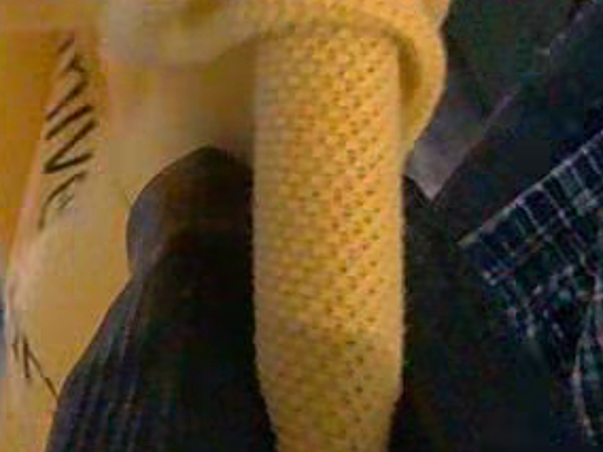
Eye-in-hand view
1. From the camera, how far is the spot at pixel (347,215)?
60 millimeters
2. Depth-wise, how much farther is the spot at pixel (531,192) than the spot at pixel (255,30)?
239 millimeters
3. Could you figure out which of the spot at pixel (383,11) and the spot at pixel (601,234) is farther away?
the spot at pixel (601,234)
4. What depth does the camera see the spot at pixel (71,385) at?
62 millimeters
